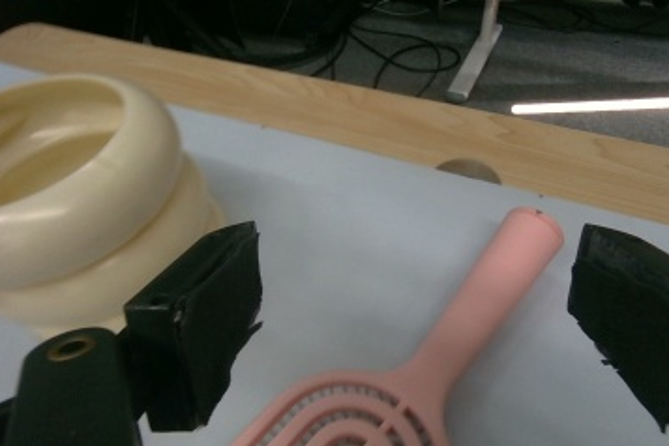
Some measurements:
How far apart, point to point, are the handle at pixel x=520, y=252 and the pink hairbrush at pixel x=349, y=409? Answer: Around 4.0 inches.
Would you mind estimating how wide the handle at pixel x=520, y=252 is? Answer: Around 0.9 inches.
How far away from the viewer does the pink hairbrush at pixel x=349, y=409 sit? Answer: Around 6.0 inches.
